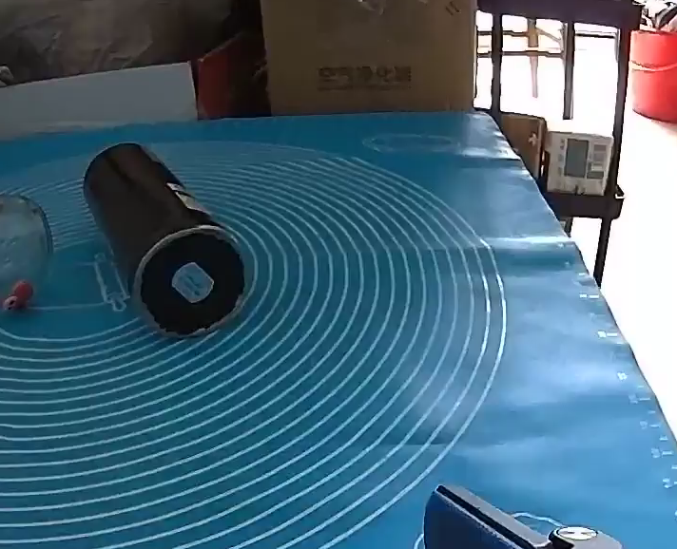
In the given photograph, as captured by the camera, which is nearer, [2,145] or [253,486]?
[253,486]

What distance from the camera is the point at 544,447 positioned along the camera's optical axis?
1.030 feet

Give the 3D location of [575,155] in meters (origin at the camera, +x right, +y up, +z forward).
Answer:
(0.301, 0.150, 0.853)

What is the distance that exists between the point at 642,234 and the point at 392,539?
54.28 inches

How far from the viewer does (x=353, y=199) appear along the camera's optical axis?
0.554 m

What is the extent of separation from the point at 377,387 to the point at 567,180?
609 millimetres

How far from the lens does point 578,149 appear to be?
2.790ft

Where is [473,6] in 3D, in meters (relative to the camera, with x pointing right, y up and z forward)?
(0.159, 0.298, 0.748)

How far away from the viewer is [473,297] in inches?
16.78

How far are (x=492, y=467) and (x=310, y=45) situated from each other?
59.2 centimetres

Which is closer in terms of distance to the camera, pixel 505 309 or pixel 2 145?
pixel 505 309

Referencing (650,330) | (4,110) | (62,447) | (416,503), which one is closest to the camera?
(416,503)

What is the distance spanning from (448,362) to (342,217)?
18.6 cm

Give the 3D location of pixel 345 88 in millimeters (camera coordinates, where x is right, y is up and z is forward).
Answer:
(12, 212, 796)

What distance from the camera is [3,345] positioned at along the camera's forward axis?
39.4 cm

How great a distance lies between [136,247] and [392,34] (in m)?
0.494

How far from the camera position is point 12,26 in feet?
2.470

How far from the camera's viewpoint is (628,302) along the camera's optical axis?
1233mm

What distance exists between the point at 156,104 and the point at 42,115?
13.4 cm

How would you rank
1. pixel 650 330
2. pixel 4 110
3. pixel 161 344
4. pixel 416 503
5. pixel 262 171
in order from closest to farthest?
pixel 416 503, pixel 161 344, pixel 262 171, pixel 4 110, pixel 650 330

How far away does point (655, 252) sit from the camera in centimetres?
139.8

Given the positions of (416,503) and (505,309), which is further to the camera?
(505,309)

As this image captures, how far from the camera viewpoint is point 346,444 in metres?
0.320
